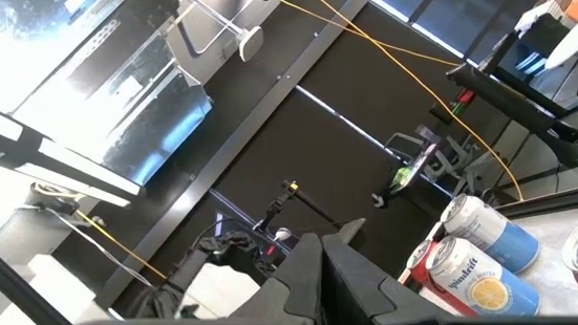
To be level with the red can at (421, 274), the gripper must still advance 0.315 m.
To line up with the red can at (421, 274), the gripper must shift right.
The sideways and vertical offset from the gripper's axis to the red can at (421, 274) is 0.174 m to the right and 0.229 m down.
